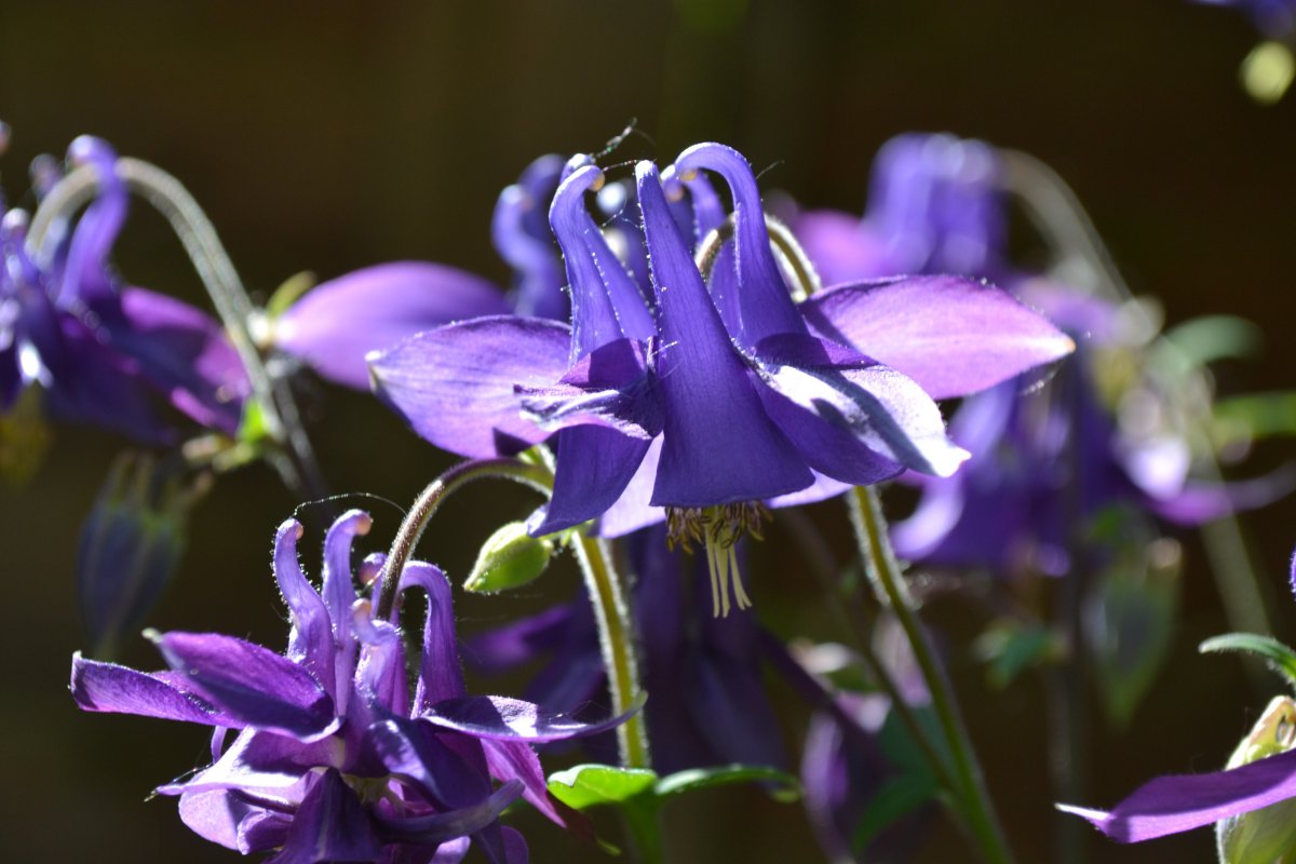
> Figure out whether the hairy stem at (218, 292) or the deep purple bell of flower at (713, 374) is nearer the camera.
The deep purple bell of flower, I think.
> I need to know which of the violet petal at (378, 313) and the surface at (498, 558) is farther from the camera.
The violet petal at (378, 313), I'd say.
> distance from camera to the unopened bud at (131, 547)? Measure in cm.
Roughly 20.0cm.
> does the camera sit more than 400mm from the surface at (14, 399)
No
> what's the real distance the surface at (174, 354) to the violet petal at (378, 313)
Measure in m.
The distance is about 0.018m.
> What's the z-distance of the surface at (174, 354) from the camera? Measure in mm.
Approximately 201mm.
